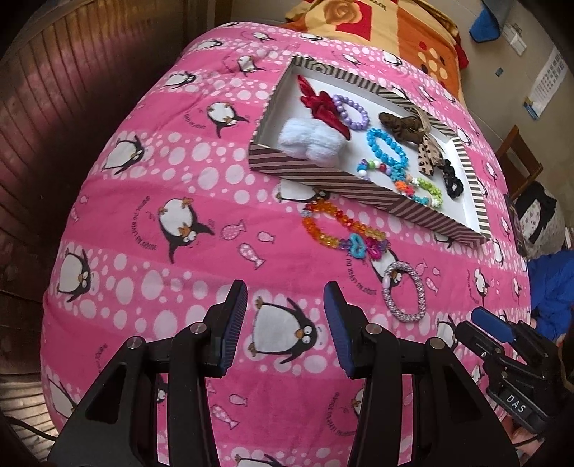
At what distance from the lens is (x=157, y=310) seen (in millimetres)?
141

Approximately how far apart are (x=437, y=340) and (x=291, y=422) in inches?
5.29

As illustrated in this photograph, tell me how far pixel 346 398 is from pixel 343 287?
0.322 feet

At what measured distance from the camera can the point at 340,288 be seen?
0.179m

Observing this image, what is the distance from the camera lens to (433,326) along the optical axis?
182 mm

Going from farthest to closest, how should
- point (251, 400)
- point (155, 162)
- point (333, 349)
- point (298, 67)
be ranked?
point (298, 67) → point (155, 162) → point (333, 349) → point (251, 400)

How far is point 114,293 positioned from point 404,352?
19.4cm

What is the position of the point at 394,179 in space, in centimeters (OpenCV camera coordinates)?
(12.7, -6.5, 22.8)

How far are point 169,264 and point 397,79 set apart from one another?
0.517m

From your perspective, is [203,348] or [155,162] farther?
[155,162]

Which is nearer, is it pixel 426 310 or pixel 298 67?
pixel 426 310

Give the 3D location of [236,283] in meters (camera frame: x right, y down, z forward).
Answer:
(-0.025, 0.026, 0.114)

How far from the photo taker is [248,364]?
14.2cm

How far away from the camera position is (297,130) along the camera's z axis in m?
0.156

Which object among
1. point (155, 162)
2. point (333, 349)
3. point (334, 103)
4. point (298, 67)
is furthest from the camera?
point (298, 67)

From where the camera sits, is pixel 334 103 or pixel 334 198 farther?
pixel 334 103

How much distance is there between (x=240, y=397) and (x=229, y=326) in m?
0.096

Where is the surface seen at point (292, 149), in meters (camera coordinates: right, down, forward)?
(0.007, -0.067, 0.165)

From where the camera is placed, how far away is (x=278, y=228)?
188 millimetres

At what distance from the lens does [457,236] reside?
22.0cm

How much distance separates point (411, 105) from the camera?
11.12 inches

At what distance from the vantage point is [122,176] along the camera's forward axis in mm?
170

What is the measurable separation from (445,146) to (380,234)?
0.307 m
